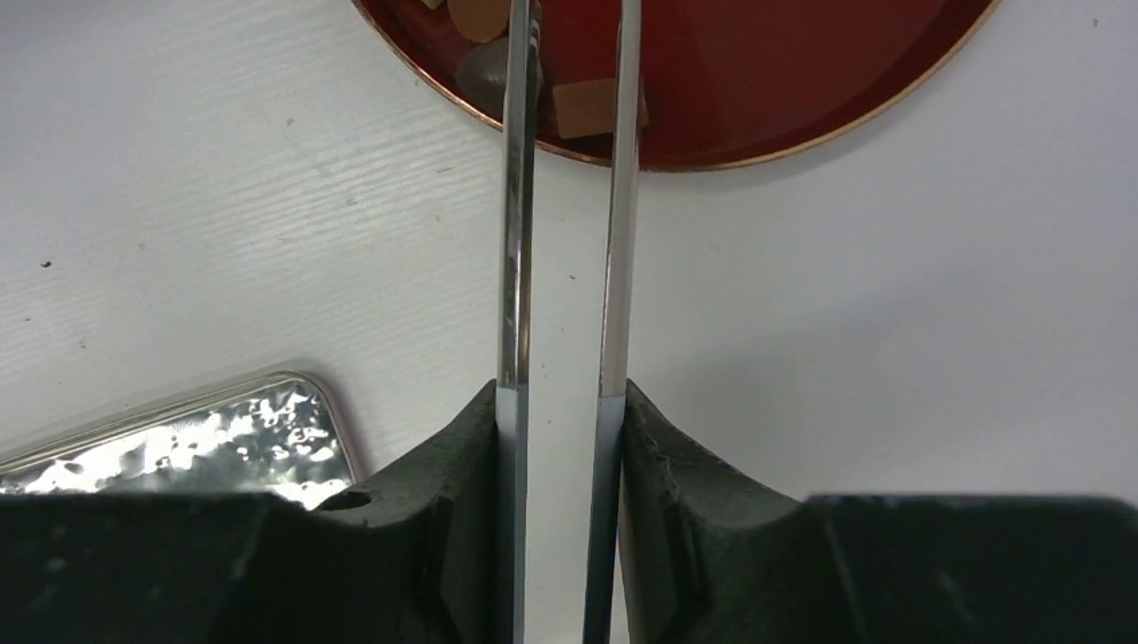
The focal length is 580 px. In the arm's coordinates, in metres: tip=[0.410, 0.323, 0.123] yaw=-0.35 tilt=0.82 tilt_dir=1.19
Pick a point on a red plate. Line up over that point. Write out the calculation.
Red plate: at (772, 73)
Spot straight below the gripper: (554, 345)
Error right in the picture ~ 0.093 m
Error up in the picture ~ 0.117 m
Picture right, in the arm's axes = (cos(yaw), sin(yaw)) = (cos(-0.35), sin(-0.35)) = (0.939, -0.343)
Picture up, in the arm's axes = (-sin(yaw), cos(yaw)) = (0.343, 0.939)
Move = error right * picture right + error up * picture up = 0.093 * (0.939, -0.343) + 0.117 * (0.343, 0.939) = (0.127, 0.078) m
Goal = tip + move = (0.410, 0.323) + (0.127, 0.078) = (0.537, 0.401) m
Distance to move = sqrt(0.127**2 + 0.078**2) = 0.149 m
Lined up before moving (within 0.02 m)? 0.149 >= 0.02, so no
